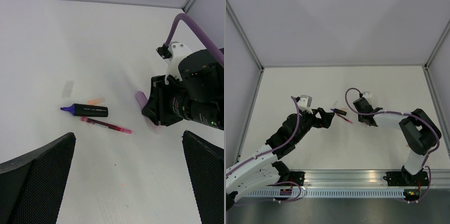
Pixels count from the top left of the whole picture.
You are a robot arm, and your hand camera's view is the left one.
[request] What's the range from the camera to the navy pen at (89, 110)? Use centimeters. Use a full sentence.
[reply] The camera sees the navy pen at (89, 110) at a depth of 39.2 cm.
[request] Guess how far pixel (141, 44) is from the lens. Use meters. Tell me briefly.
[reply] Pixel (141, 44) appears at a camera distance of 0.567 m.
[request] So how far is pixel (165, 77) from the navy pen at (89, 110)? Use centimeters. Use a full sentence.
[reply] In the real scene, pixel (165, 77) and the navy pen at (89, 110) are separated by 16.9 cm, point to point.
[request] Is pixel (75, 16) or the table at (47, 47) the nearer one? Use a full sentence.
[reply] From the camera's viewpoint, the closer of pixel (75, 16) and the table at (47, 47) is the table at (47, 47).
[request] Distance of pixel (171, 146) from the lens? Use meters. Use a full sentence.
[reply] Seen from the camera, pixel (171, 146) lies at a depth of 0.425 m.
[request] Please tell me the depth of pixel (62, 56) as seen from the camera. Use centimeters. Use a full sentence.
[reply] Seen from the camera, pixel (62, 56) lies at a depth of 45.3 cm.
